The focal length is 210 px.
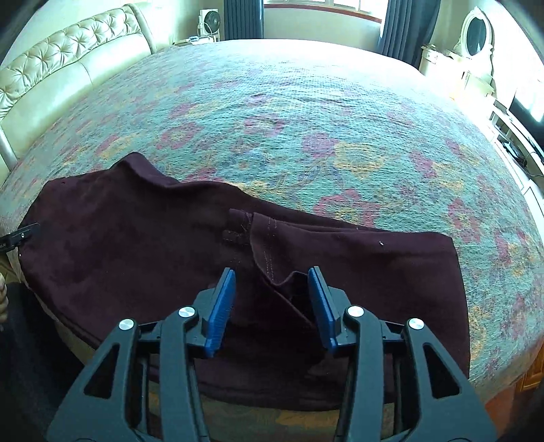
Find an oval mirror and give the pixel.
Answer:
(476, 30)

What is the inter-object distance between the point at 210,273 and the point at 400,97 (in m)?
0.642

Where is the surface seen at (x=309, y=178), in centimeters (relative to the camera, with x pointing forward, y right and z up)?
(24.5, 4.6, 4.8)

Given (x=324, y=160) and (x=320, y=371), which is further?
(x=324, y=160)

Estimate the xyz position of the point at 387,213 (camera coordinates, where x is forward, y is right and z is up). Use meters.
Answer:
(0.214, 0.132, 0.007)

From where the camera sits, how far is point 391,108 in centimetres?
38.4

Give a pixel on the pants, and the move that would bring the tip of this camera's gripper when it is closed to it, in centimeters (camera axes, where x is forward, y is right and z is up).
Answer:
(135, 245), offset (5.0, -13.6, 1.1)

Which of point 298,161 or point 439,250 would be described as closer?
point 439,250

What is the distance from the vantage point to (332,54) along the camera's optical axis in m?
0.725

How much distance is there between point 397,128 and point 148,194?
0.430 m

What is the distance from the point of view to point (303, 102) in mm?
367

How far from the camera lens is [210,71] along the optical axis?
536 mm

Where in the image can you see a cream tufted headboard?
(68, 68)

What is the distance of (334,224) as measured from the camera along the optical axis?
0.198 meters

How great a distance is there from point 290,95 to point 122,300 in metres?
0.451

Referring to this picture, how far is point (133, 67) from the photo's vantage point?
86.2 cm

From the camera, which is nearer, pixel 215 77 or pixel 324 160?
pixel 324 160

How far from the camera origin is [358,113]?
351mm

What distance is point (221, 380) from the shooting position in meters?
0.115

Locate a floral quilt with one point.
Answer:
(306,119)

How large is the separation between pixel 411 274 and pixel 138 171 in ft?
1.025
